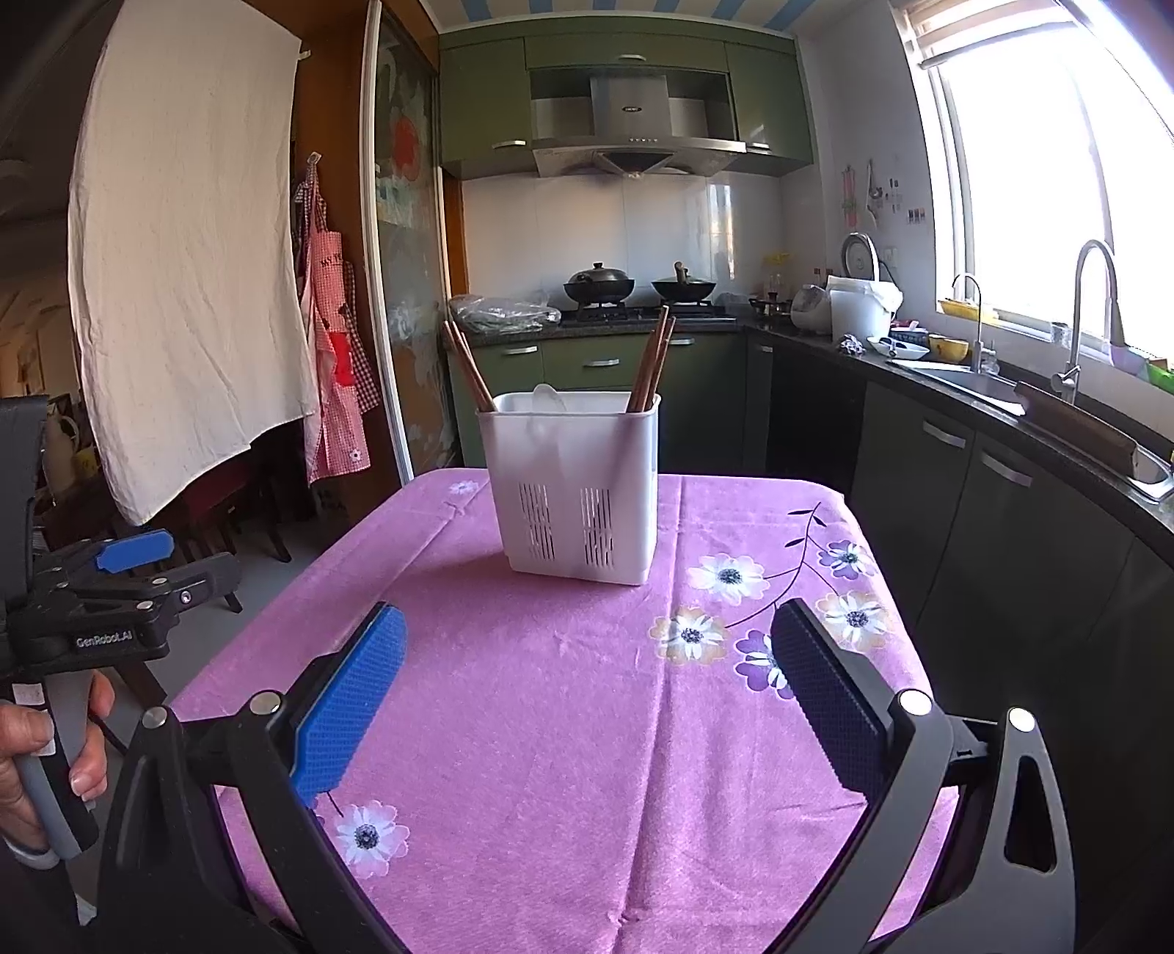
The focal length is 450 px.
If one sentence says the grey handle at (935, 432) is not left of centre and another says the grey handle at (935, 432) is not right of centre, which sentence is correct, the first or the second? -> The first
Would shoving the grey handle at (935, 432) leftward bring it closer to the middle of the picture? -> Yes
